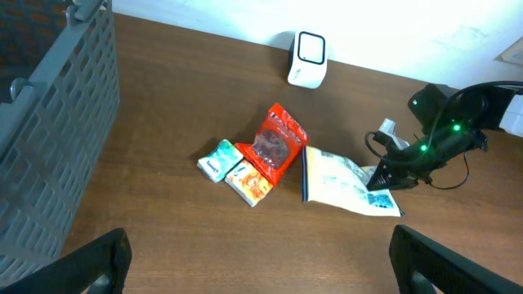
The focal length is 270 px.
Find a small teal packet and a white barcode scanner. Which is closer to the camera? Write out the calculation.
Small teal packet: pixel (218, 162), depth ≈ 48.6 cm
White barcode scanner: pixel (307, 50), depth ≈ 65.7 cm
Compare the depths: 48.6 < 65.7
Closer to the camera: small teal packet
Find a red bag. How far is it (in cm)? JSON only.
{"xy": [282, 138], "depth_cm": 54.6}
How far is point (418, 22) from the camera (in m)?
0.688
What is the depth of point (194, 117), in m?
0.557
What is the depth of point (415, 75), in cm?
84.6
